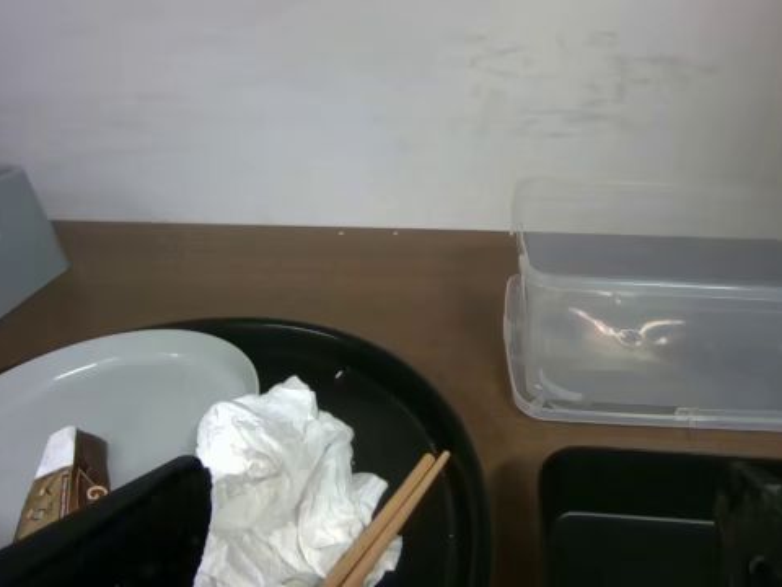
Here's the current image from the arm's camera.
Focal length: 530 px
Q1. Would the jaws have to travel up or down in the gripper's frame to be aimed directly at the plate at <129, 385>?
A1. Down.

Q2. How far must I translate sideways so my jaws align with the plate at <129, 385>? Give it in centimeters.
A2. Left 22.8 centimeters.

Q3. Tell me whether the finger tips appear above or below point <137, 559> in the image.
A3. Above.

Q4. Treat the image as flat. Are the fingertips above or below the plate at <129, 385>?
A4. Below.

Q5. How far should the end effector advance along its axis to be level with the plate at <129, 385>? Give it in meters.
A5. 0.228 meters.

